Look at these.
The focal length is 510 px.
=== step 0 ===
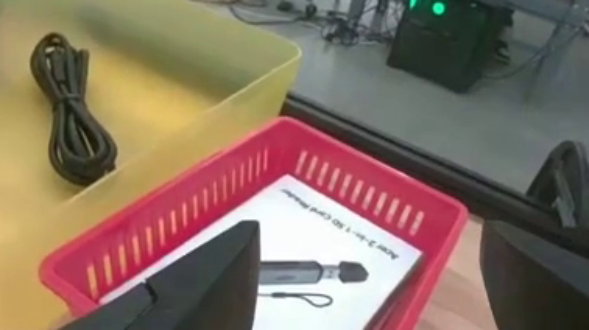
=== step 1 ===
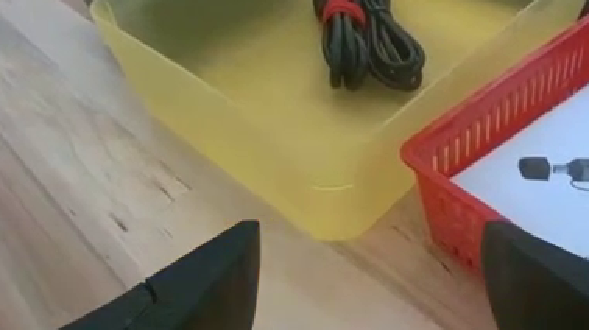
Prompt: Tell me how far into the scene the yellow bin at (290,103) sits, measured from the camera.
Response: 30.5 centimeters

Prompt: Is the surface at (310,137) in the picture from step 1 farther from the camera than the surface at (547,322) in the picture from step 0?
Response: yes

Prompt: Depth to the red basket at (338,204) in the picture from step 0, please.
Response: 26.1 centimeters

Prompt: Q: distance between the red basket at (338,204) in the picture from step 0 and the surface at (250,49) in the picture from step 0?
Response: 14.9 centimeters

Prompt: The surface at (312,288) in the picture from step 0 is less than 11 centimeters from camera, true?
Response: no

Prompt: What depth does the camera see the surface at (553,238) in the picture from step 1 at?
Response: 17.9 centimeters

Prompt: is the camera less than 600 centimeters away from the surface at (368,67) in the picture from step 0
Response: yes

